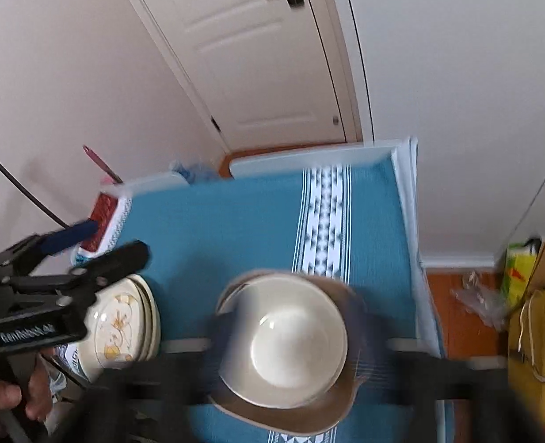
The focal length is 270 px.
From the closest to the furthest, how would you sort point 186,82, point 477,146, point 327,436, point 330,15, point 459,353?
point 327,436 → point 477,146 → point 459,353 → point 330,15 → point 186,82

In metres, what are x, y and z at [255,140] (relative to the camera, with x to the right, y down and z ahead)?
(-0.114, -0.513, 1.677)

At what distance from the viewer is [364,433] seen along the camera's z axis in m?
0.195

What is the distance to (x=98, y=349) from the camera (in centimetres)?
33.8

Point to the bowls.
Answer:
(296, 338)

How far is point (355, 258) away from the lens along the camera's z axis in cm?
30.9

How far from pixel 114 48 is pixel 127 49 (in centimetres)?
7.6

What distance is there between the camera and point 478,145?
0.477 m

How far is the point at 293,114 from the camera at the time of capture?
1.442 m

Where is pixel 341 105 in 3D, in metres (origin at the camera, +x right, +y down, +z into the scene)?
(0.352, -0.611, 1.315)

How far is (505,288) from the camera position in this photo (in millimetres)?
685

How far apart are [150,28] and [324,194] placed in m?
1.401

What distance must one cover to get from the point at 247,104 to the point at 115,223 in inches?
45.29

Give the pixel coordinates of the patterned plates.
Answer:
(123, 325)

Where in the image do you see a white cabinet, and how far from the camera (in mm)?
(473,78), 362 mm

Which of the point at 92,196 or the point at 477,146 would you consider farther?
the point at 92,196

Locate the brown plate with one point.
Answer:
[287,418]

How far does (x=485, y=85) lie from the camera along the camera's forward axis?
35.8 cm

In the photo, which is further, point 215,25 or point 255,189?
point 215,25

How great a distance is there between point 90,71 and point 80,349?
1.079 meters

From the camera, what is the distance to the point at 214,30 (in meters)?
1.076
